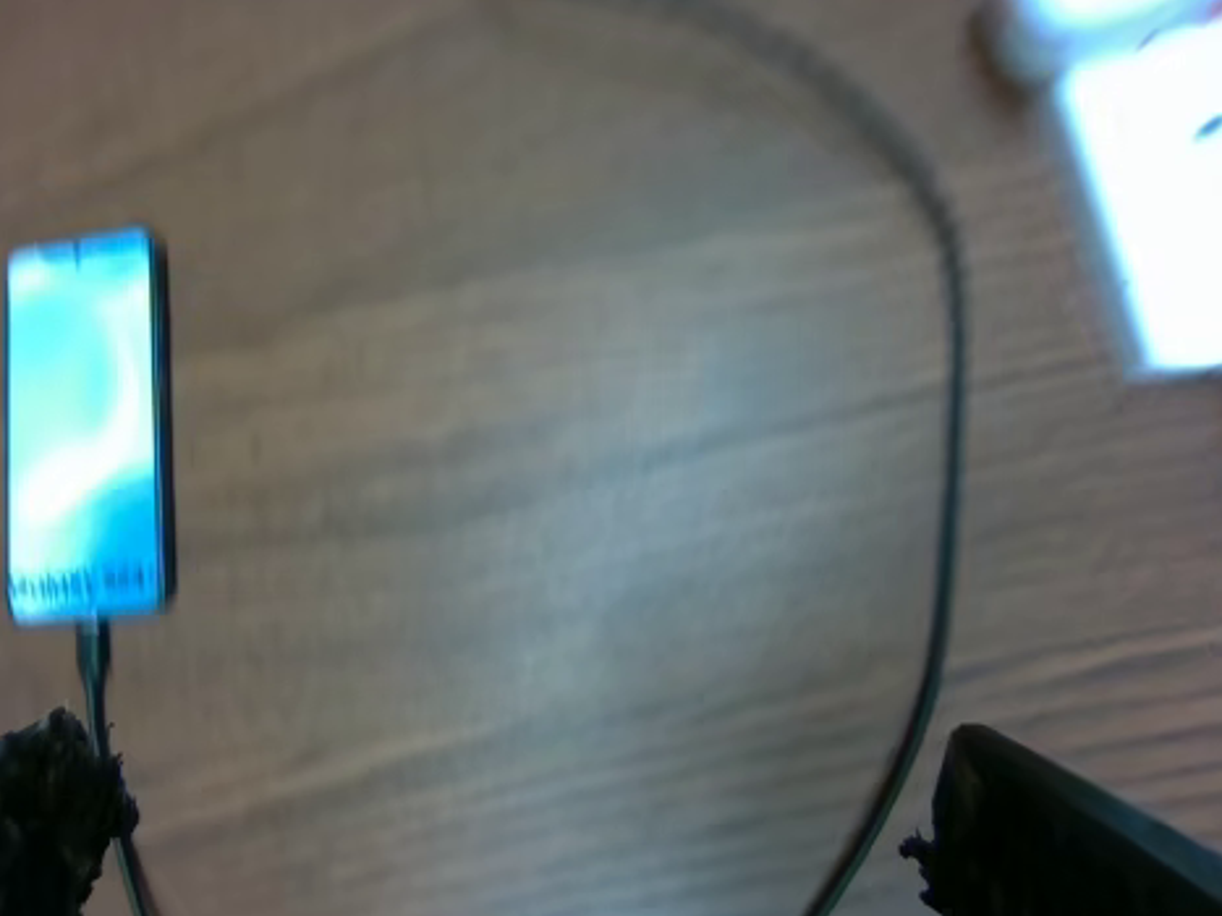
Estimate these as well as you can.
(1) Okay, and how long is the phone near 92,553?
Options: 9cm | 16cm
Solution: 16cm
